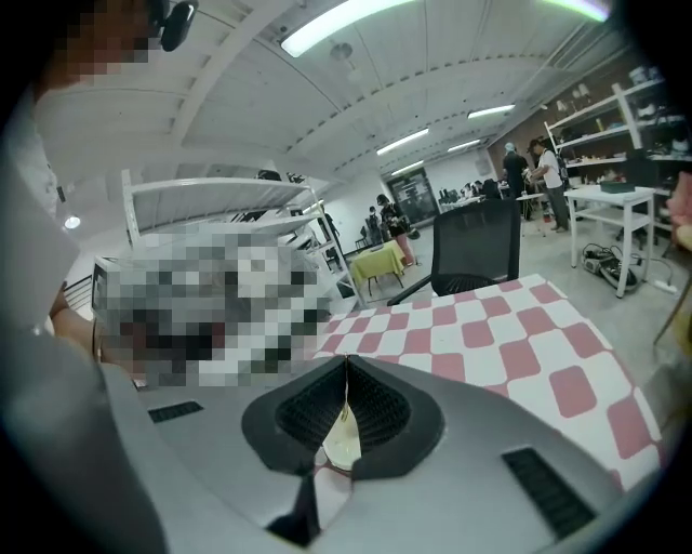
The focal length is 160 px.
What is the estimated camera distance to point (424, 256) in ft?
10.859

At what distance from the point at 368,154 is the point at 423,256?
10.217 ft

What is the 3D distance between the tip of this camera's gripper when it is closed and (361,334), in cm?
40.8

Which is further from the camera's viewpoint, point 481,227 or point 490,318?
point 481,227

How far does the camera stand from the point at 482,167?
4191 millimetres

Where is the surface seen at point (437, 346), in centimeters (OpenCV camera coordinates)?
(20.3, 15.7, 32.2)

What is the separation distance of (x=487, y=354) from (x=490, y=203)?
65.3 cm

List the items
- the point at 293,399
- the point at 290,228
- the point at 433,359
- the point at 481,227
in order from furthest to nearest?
the point at 290,228 > the point at 481,227 > the point at 433,359 > the point at 293,399

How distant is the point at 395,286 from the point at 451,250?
6.165 ft

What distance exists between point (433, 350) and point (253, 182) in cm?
171.0

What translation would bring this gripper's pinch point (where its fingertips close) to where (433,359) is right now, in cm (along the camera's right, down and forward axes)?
(18.7, 12.1, 19.0)

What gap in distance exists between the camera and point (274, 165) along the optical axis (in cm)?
219.9

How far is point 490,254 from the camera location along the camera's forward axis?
1.858ft

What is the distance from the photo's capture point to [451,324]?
360 millimetres

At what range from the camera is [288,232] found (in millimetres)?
2225

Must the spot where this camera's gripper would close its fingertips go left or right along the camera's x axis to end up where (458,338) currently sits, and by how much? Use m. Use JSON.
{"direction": "right", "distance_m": 0.257}

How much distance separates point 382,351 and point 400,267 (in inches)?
78.41

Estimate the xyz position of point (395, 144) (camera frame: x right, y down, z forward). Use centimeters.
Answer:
(102.7, -279.7, 283.4)

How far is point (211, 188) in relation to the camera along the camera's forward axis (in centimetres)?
95.0

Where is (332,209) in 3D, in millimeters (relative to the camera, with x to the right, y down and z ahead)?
(-490, -2317, 5394)

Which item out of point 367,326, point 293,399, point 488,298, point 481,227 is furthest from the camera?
point 481,227

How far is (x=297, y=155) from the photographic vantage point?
2.492 m

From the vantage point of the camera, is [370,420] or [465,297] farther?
[465,297]

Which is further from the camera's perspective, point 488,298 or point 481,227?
point 481,227

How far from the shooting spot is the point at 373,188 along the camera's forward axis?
4960 mm

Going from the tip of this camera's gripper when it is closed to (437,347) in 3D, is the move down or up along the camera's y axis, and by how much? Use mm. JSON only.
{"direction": "down", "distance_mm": 105}

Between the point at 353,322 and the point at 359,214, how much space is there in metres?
5.188
